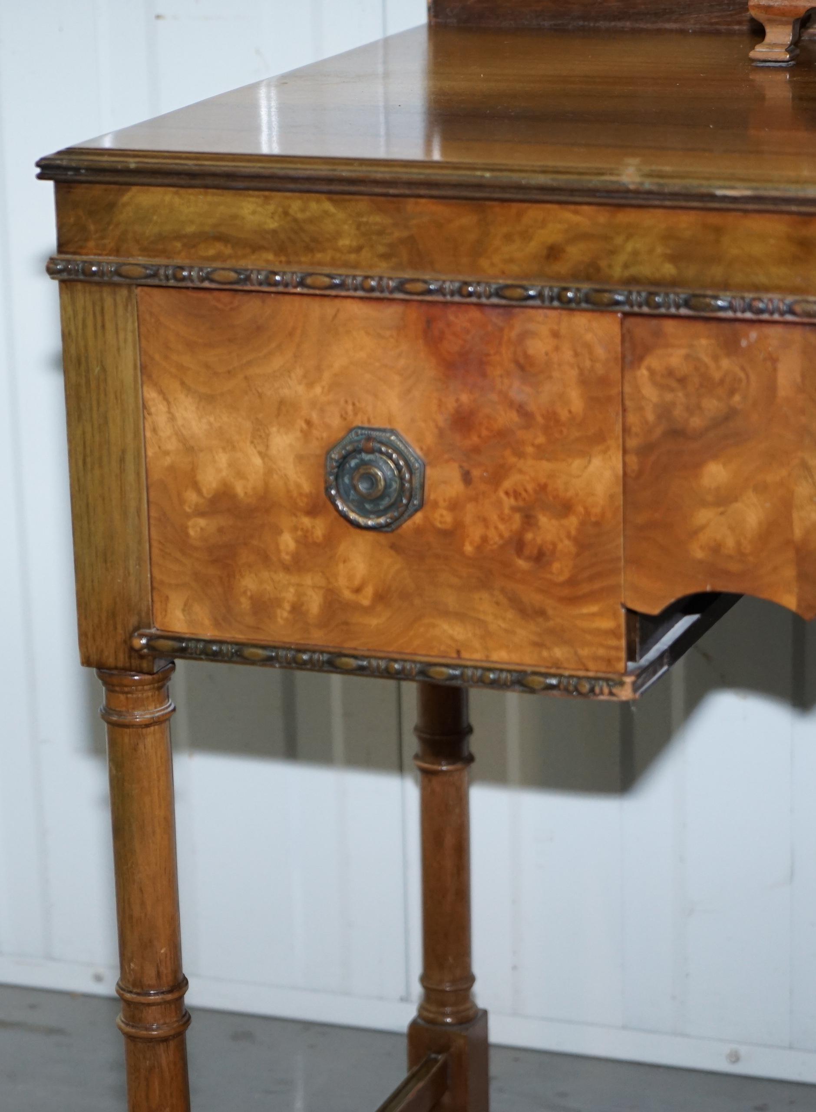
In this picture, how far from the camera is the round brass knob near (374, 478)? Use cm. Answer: 132.2 centimeters
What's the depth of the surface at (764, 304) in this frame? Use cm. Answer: 124.0 centimeters
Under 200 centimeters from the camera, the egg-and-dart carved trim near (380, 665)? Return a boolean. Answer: True
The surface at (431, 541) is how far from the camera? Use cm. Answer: 132.8 centimeters
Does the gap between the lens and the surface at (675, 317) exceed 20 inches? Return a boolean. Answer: True
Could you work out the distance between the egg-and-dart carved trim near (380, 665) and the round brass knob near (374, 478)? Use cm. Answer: 10.3 centimeters
